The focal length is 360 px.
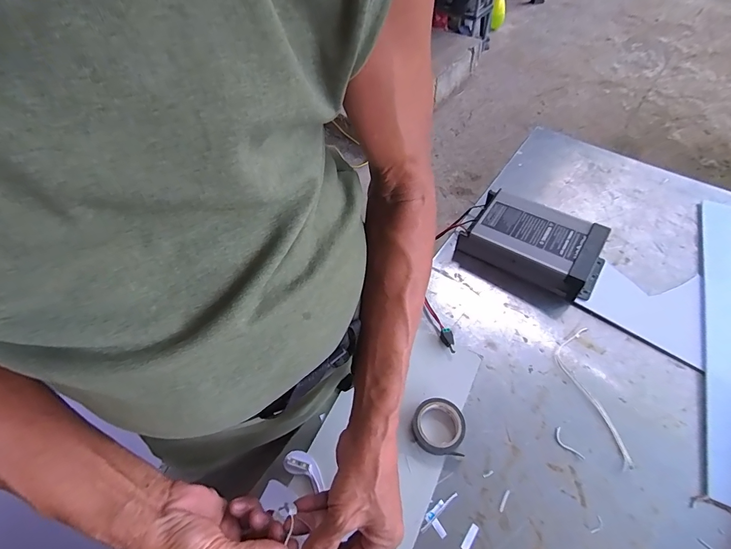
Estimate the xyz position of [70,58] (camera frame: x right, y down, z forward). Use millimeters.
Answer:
(-105, -77, 130)

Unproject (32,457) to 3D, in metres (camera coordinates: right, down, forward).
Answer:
(-0.252, 0.138, 0.276)

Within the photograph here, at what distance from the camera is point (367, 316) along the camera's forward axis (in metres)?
0.35

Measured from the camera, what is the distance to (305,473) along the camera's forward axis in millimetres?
396

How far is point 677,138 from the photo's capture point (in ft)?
6.41

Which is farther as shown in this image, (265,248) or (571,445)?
(571,445)

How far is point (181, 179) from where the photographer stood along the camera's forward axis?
0.18 meters

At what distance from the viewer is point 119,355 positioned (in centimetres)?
22.7

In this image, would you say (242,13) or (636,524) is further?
(636,524)

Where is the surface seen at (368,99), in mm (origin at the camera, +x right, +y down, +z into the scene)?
(2, -120, 250)

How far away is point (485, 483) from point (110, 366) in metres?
0.37

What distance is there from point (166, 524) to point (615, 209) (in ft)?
2.33

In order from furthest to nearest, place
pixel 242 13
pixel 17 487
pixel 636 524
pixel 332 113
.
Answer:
pixel 636 524, pixel 17 487, pixel 332 113, pixel 242 13

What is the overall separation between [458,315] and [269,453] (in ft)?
1.02

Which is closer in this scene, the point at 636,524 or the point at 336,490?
the point at 336,490

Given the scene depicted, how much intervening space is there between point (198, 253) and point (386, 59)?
16.9 centimetres

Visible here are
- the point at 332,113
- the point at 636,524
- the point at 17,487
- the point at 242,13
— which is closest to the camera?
the point at 242,13

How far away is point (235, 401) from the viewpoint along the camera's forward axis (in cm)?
26.5

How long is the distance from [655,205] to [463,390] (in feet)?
1.52

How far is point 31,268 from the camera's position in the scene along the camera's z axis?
0.19m

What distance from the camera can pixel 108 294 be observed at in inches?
8.58

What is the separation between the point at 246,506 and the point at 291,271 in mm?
237

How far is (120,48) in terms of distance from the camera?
136mm
